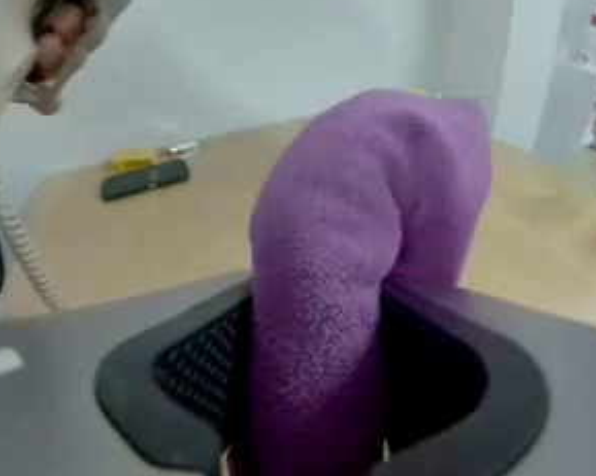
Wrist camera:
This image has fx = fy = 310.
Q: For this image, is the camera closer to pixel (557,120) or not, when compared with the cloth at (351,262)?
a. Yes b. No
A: b
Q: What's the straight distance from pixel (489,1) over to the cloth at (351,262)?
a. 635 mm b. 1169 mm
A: b
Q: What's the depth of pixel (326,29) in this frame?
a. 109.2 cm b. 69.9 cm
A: b
